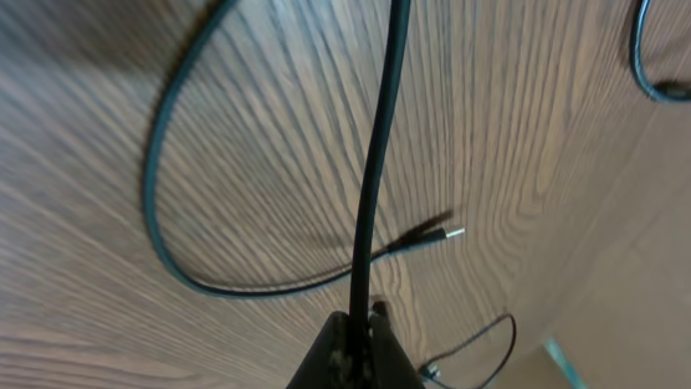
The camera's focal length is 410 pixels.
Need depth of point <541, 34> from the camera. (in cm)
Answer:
16.8 cm
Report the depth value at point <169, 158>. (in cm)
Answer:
13.8 cm
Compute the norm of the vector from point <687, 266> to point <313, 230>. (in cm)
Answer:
61.3 cm
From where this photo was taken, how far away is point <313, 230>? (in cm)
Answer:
20.7 cm
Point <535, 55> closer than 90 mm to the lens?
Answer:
Nope
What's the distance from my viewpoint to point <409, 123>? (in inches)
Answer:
6.9 in
